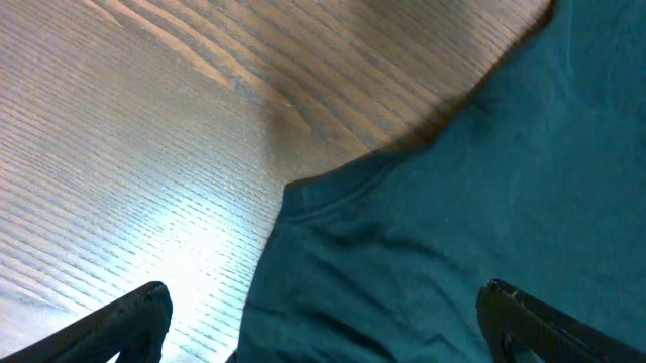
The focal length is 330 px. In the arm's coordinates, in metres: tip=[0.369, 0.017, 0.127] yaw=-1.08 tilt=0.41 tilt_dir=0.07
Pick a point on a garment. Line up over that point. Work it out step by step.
Garment: pixel (510, 203)
Spot straight below the gripper: (290, 213)
Offset right in the image ≈ 0.171 m
Offset up in the image ≈ 0.004 m
Image right, in the arm's axes = (cos(yaw), sin(yaw)) = (cos(-1.08), sin(-1.08)) = (0.471, -0.882)
Image up, in the arm's axes = (-sin(yaw), cos(yaw)) = (0.882, 0.471)
Move = offset right × image right + offset up × image up = 0.171 × (0.471, -0.882) + 0.004 × (0.882, 0.471) = (0.084, -0.149) m
Goal = tip + move = (0.369, 0.017) + (0.084, -0.149) = (0.453, -0.132) m
Distance to move = √(0.084² + (-0.149)²) = 0.171 m
Lined up before moving (within 0.02 m)? 0.171 ≥ 0.02, so no
